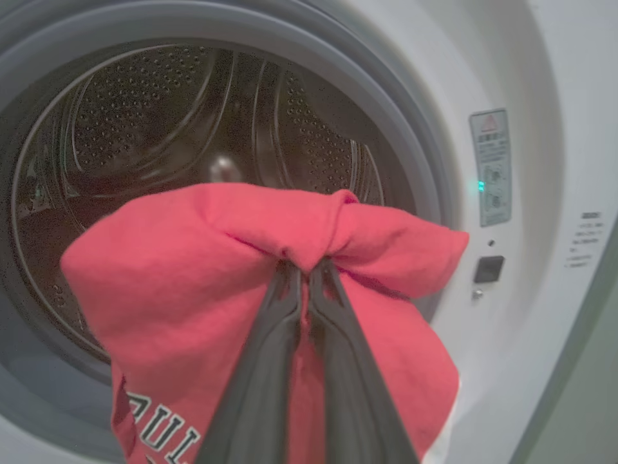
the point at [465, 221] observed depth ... 22.5 cm.
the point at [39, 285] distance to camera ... 25.4 cm.
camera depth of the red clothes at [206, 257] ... 10.0 cm.
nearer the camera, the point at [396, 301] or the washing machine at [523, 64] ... The point at [396, 301].
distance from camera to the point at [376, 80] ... 17.1 cm.
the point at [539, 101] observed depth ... 18.6 cm.
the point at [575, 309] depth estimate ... 26.2 cm.
